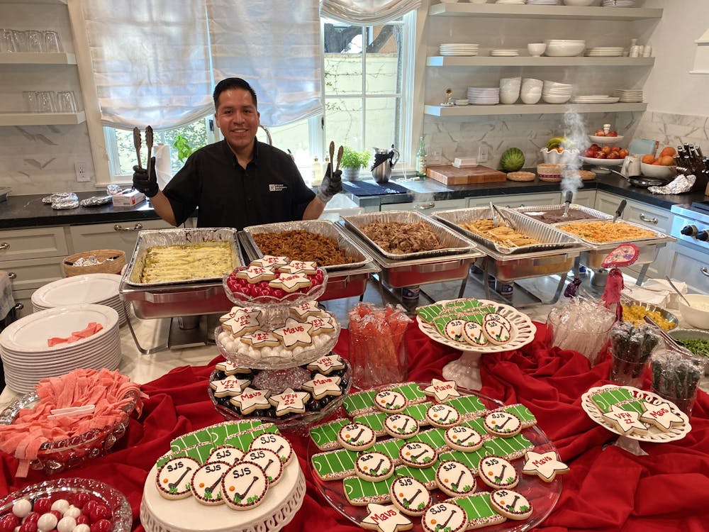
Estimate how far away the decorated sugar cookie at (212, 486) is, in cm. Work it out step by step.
Edge pixels: (210, 463), (210, 505)
True size ≈ 7.9 cm
Size in pixels = 505 − 463 = 42 px
Focal length ≈ 500 px
Distance = focal length × true size ÷ size in pixels = 500 × 7.9 ÷ 42 = 94.0 cm
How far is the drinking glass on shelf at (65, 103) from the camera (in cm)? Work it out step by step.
Edge pixels: (67, 90), (67, 112)
True size ≈ 15.5 cm
Size in pixels = 112 − 90 = 22 px
Distance = focal length × true size ÷ size in pixels = 500 × 15.5 ÷ 22 = 352.3 cm
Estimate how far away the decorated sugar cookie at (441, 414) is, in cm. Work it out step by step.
Edge pixels: (426, 416), (460, 416)
True size ≈ 8.7 cm
Size in pixels = 460 − 426 = 34 px
Distance = focal length × true size ÷ size in pixels = 500 × 8.7 ÷ 34 = 127.9 cm
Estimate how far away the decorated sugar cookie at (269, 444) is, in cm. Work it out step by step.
Edge pixels: (252, 440), (293, 456)
True size ≈ 8.9 cm
Size in pixels = √((293 − 252)² + (456 − 440)²) = 44 px
Distance = focal length × true size ÷ size in pixels = 500 × 8.9 ÷ 44 = 101.1 cm
